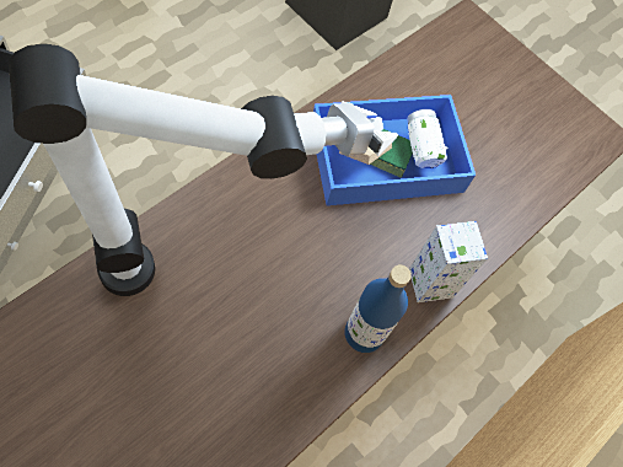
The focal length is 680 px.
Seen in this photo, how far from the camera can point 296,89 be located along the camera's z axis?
8.415 feet

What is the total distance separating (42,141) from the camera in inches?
30.60

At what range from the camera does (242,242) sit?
1.328m

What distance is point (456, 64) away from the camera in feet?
5.179

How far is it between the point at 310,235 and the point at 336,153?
20.1 cm

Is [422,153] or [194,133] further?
[422,153]

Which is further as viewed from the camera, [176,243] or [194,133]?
[176,243]

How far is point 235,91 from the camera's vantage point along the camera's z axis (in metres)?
2.528

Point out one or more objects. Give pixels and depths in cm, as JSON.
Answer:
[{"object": "bottle", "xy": [377, 311], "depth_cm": 108.4}, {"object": "jar", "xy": [425, 139], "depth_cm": 134.8}, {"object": "box", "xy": [447, 261], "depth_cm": 113.8}]

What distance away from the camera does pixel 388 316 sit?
1086mm

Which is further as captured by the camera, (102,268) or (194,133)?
(102,268)

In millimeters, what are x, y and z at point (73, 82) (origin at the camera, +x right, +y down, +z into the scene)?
(-268, -169, 754)

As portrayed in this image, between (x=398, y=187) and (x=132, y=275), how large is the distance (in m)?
0.542

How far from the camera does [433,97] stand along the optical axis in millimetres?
1436

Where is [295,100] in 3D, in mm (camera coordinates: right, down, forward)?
(-60, -505, 2543)

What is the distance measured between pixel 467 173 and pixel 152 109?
75.8 cm

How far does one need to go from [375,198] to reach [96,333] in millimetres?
596

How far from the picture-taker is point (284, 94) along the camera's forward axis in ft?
8.362
